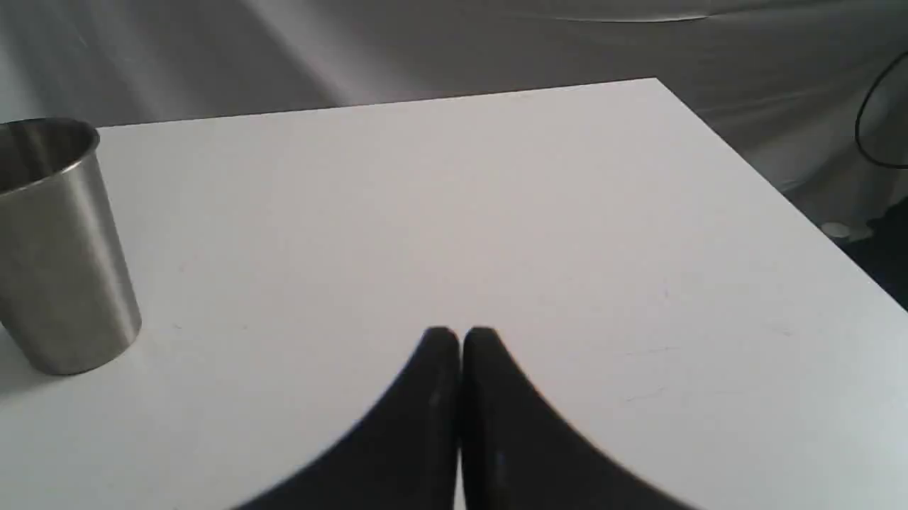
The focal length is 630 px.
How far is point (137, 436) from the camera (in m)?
0.316
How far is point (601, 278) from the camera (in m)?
0.430
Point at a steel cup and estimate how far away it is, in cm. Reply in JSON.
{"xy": [59, 249], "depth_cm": 32.5}
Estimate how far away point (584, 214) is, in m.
0.499
